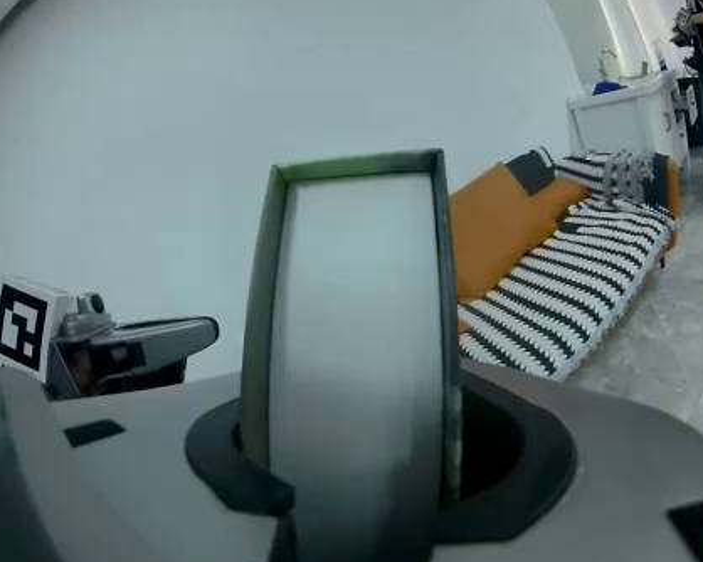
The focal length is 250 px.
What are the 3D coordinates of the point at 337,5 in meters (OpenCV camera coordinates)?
(-0.093, -1.080, 0.659)

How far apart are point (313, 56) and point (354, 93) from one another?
21.8 centimetres

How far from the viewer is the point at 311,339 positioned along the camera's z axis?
0.084 meters

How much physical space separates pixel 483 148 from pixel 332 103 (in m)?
0.715

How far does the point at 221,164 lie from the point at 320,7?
0.749 meters

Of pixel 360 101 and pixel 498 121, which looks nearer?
pixel 360 101

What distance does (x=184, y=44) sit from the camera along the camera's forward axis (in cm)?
63.1

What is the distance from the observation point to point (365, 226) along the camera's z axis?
86mm

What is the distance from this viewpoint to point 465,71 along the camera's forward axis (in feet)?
2.711

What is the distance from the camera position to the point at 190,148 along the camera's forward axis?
78.5 centimetres

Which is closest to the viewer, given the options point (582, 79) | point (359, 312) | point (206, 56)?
point (359, 312)

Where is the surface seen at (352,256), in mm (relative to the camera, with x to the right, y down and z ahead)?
(0, -8, 87)

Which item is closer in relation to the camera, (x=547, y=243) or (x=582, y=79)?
(x=547, y=243)

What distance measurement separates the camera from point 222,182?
33.38 inches

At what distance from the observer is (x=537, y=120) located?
957 millimetres

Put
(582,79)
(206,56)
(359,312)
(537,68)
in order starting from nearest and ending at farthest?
(359,312) < (206,56) < (537,68) < (582,79)

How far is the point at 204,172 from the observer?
824 millimetres

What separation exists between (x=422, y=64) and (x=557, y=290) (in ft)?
3.343

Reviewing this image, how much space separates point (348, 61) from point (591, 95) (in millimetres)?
1423

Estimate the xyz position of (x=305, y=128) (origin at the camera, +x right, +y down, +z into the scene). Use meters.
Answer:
(-0.184, -0.554, 0.830)

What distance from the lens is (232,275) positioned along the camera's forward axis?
0.968 m

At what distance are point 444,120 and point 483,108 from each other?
0.767 feet
